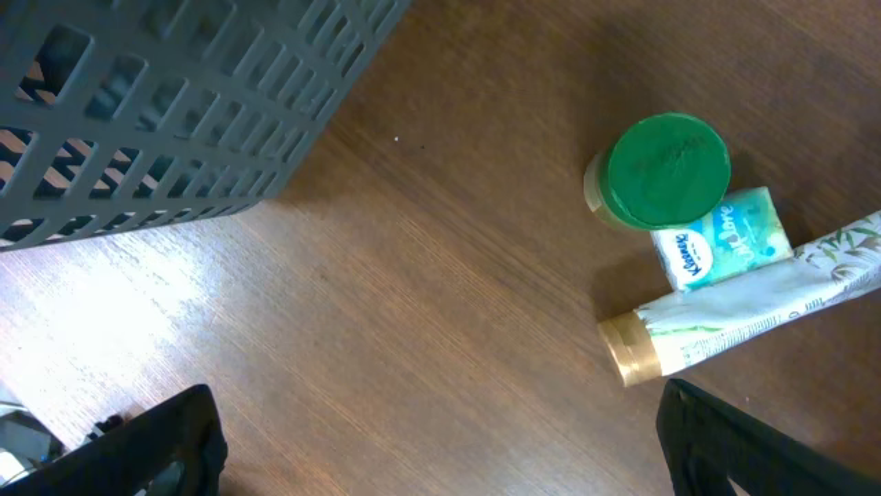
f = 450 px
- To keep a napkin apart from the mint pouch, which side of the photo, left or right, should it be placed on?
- left
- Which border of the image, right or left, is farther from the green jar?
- left
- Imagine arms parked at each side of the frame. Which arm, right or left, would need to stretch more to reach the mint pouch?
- left
